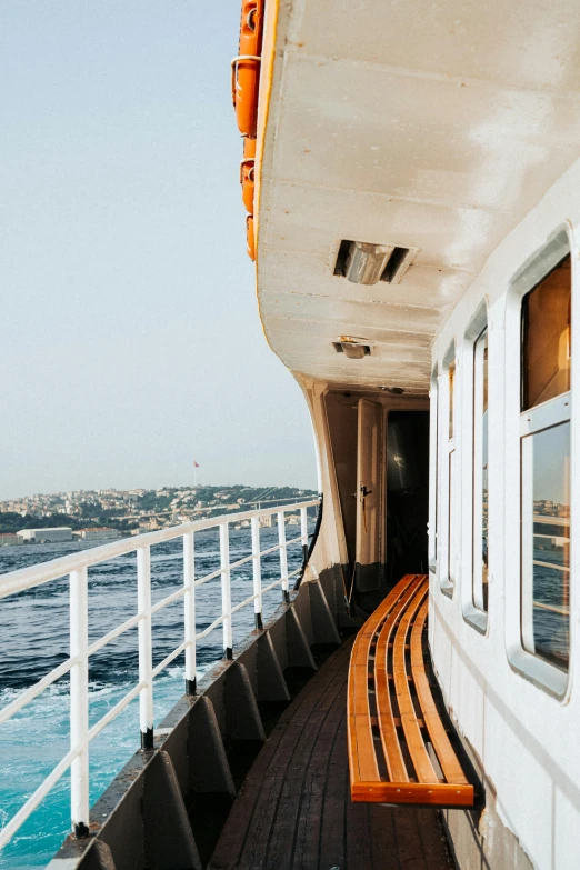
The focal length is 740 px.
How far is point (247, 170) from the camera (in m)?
2.520
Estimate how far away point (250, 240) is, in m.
2.979
